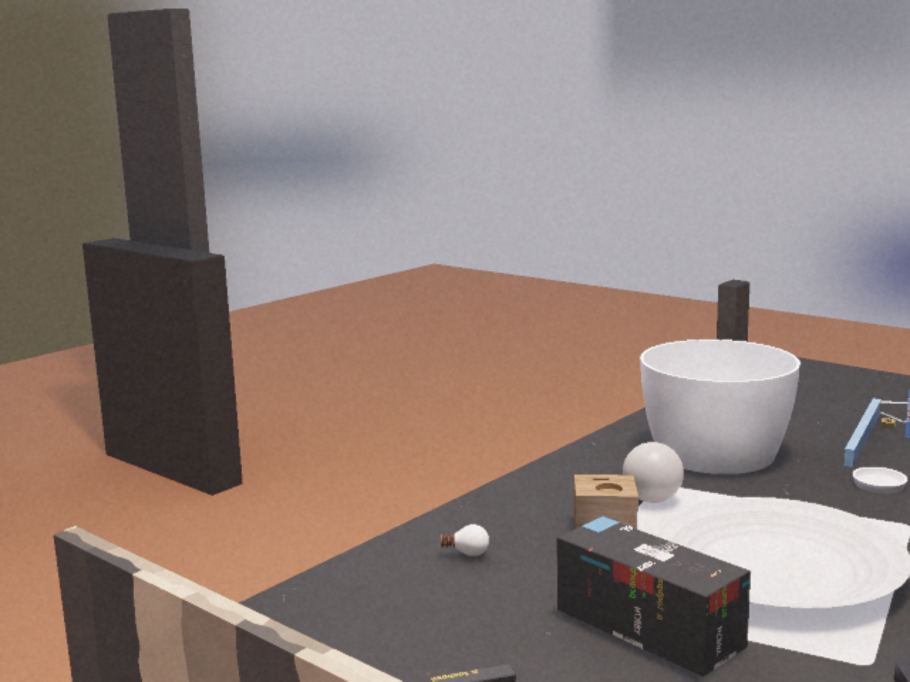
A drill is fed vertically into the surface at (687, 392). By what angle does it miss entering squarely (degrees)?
87°.
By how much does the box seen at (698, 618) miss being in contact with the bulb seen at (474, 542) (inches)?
4.7 in.
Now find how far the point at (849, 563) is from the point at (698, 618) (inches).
10.3 in.
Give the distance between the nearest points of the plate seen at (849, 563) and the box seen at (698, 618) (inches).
0.9 in.
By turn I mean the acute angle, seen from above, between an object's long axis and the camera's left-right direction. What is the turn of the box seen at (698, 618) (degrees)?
47°.
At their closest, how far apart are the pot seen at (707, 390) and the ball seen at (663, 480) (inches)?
2.4 in.
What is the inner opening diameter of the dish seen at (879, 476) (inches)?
2.1 in.
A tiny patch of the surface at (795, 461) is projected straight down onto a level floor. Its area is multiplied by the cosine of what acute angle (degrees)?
0°.
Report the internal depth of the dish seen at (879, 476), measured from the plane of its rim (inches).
0.3 in.
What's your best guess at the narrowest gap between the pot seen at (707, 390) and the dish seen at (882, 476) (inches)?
3.5 in.
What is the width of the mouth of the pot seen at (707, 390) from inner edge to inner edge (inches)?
7.2 in.
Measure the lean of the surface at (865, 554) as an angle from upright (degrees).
68°.
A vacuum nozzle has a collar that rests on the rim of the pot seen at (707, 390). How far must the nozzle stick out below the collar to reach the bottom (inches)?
4.6 in.
